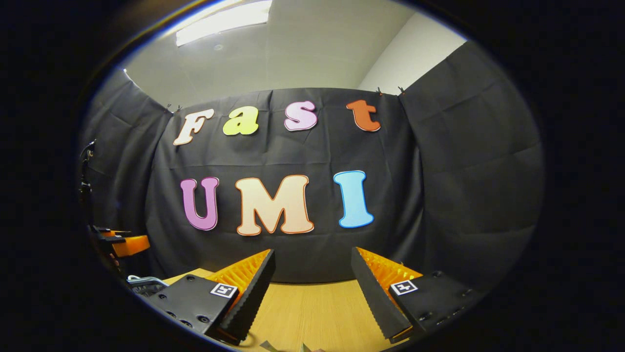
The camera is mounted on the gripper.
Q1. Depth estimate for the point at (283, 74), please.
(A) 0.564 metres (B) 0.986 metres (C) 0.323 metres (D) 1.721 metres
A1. D

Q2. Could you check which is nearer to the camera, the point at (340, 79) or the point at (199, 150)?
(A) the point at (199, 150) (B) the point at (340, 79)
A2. A

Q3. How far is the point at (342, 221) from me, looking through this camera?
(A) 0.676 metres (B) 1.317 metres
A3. A

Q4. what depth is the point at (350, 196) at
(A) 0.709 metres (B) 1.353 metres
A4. A

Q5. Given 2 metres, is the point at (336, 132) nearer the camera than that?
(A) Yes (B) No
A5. A

